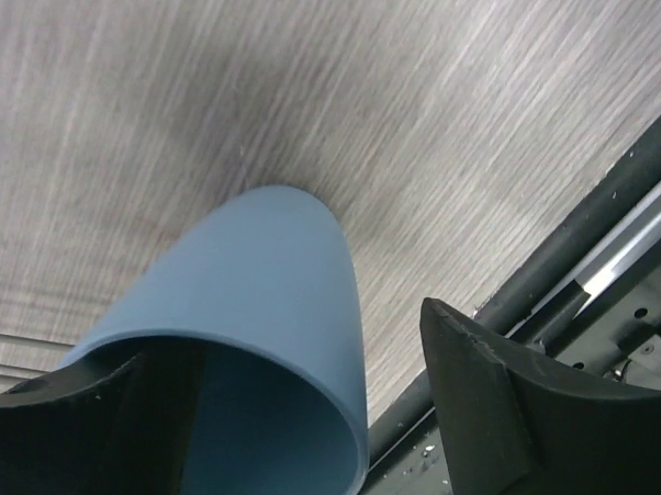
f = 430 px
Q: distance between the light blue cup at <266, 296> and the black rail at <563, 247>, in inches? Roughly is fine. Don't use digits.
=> seven inches
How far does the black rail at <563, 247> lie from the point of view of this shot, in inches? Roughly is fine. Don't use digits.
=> eight inches
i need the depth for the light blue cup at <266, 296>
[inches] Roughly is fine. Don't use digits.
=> four inches
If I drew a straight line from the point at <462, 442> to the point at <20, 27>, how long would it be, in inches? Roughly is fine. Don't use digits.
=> eight inches
